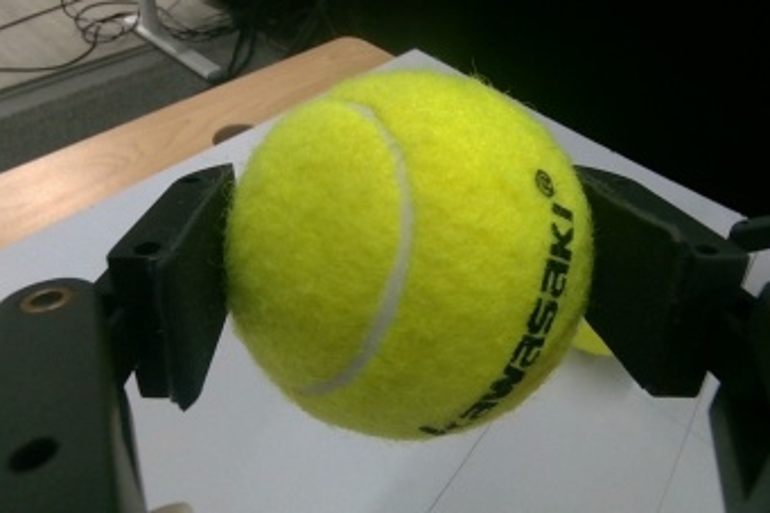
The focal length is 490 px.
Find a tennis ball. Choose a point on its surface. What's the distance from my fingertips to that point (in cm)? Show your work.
Where the fingertips would meet: pixel (389, 220), depth ≈ 10.8 cm
Tennis ball: pixel (409, 258), depth ≈ 5.8 cm
Forward = object depth − fingertip depth = 5.8 − 10.8 = -5.0 cm
Right of the fingertips ≈ 0.0 cm
Down from the fingertips ≈ 0.7 cm
Straight-line distance = √(forward² + right² + down²) = √((-5.0)² + 0.0² + 0.7²) = 5.0 cm
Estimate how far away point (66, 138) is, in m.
1.384
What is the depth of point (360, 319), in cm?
6.1
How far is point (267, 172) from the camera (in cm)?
6.9
